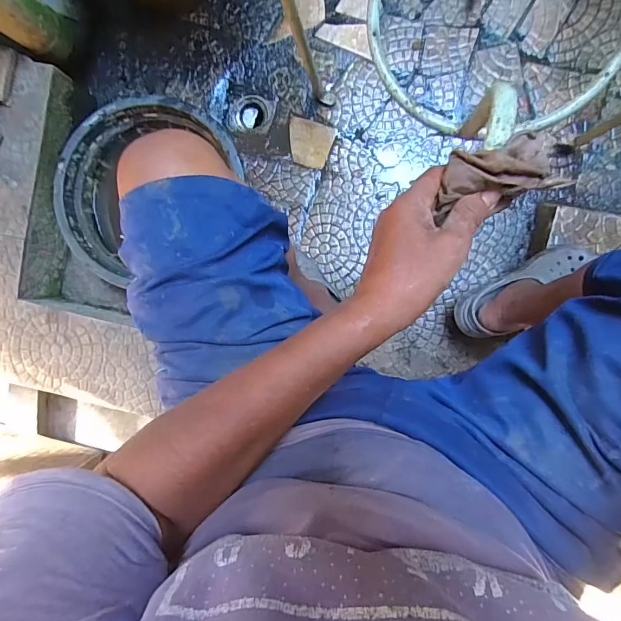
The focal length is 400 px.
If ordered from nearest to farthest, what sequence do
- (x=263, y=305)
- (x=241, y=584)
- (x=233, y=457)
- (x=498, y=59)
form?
(x=241, y=584) < (x=233, y=457) < (x=263, y=305) < (x=498, y=59)

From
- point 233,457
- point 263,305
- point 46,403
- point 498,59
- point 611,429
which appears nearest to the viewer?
point 233,457

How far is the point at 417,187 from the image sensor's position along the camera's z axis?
0.304m

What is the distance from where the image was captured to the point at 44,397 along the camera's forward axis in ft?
3.302

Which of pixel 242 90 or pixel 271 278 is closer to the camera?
pixel 271 278

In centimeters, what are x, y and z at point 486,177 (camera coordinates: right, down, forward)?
(12.6, -9.5, 28.5)

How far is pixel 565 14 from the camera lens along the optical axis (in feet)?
2.638

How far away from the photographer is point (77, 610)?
0.572 ft

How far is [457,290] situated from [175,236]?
2.112 ft

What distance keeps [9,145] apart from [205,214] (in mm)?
643

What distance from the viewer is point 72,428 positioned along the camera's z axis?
1029 mm

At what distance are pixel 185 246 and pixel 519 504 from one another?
1.209 feet

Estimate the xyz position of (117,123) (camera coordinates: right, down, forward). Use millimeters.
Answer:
(-373, -362, 773)

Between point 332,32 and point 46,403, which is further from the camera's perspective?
point 46,403

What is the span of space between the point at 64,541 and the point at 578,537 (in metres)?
0.362

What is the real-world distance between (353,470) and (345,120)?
0.788 meters

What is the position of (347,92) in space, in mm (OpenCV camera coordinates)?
(79, -472, 867)

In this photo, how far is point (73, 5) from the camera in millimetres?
812

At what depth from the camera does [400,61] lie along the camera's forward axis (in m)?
0.854

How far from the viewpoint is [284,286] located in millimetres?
453

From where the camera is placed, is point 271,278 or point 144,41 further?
point 144,41

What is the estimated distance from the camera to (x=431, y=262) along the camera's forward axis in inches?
11.08

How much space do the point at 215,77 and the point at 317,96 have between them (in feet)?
0.773
